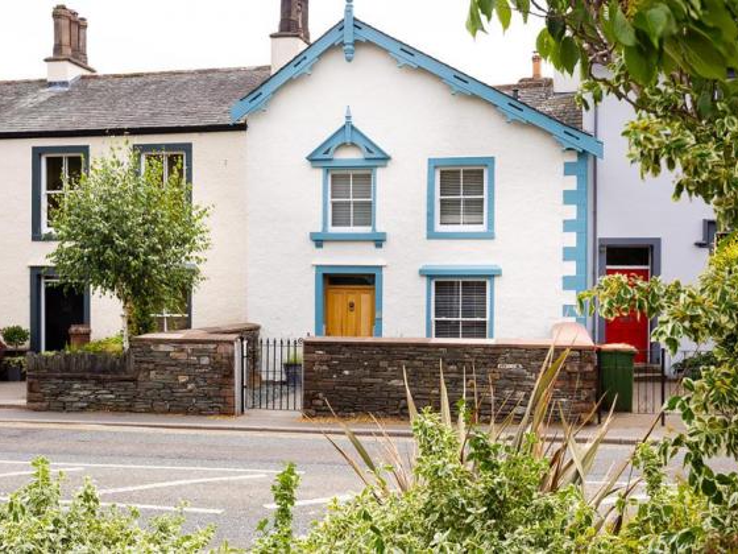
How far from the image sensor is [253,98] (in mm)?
20292

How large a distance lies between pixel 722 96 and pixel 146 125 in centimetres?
1934

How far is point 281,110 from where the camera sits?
2048 cm

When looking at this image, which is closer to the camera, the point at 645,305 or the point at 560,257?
the point at 645,305

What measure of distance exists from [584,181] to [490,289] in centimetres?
293

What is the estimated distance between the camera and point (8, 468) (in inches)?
462

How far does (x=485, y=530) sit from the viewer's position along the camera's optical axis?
3906 mm

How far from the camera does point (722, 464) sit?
11442 millimetres

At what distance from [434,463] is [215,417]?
12.7 meters

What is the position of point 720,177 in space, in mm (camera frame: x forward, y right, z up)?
(3641, 1382, 392)

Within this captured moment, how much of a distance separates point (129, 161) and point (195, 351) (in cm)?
463

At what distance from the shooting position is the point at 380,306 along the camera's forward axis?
790 inches

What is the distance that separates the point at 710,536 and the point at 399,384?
1203cm

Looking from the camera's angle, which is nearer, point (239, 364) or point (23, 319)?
point (239, 364)

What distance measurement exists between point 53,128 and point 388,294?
921 centimetres

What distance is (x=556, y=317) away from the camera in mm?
19062

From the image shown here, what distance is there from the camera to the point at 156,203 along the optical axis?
1814 cm

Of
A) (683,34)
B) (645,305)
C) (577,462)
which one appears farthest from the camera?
(577,462)

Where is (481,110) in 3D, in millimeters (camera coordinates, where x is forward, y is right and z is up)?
(19490, 2371, 3508)

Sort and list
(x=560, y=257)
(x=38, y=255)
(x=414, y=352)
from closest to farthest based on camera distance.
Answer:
(x=414, y=352)
(x=560, y=257)
(x=38, y=255)

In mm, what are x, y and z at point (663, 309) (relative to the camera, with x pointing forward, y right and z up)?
(3835, 1221, -134)

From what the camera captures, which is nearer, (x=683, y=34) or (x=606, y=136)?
(x=683, y=34)

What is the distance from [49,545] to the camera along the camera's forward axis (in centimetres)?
408
